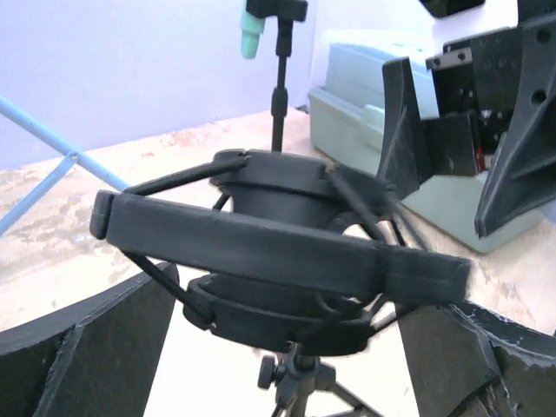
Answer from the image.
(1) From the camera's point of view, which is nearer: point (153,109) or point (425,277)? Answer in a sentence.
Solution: Point (425,277) is nearer.
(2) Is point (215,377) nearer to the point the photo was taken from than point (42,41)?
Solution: yes
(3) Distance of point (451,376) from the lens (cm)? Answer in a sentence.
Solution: That's 8.6 centimetres.
